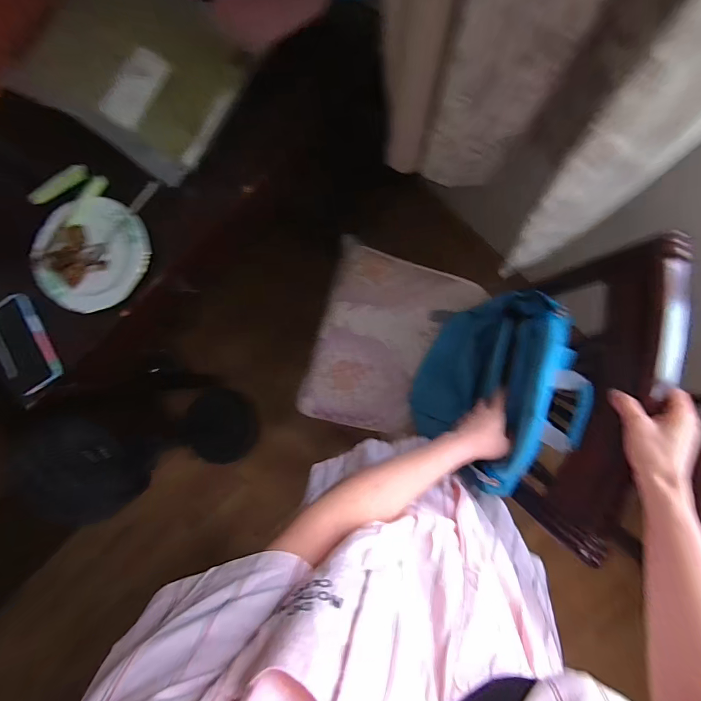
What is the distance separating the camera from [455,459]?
469mm

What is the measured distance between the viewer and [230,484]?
1.673 metres

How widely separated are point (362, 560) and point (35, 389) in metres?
0.645

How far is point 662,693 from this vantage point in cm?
33.9

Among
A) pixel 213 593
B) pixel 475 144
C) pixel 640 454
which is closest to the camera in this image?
pixel 213 593

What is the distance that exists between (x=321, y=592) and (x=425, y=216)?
1110 millimetres

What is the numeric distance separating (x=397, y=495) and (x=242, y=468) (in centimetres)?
145.2

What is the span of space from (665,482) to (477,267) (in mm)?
889

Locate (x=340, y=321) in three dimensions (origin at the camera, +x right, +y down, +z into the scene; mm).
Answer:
(-25, -72, 921)

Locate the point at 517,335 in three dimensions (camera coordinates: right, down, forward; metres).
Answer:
(0.270, -0.024, 0.610)

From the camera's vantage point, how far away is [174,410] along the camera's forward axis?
59.68 inches

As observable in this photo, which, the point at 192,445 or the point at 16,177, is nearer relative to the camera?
the point at 16,177

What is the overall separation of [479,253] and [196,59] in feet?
2.874

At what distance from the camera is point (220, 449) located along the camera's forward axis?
1648 millimetres

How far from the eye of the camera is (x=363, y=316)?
92.3cm

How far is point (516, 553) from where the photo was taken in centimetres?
52.6

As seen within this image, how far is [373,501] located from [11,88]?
91.7cm

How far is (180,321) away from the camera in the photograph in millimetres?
1463

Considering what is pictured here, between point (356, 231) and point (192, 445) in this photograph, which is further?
point (192, 445)

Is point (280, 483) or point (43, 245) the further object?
point (280, 483)

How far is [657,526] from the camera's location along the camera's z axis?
0.385 meters

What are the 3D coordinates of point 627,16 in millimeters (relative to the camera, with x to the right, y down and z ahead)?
(299, -359, 405)

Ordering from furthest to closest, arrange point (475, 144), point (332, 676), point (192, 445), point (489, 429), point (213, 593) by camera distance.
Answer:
1. point (192, 445)
2. point (475, 144)
3. point (489, 429)
4. point (213, 593)
5. point (332, 676)
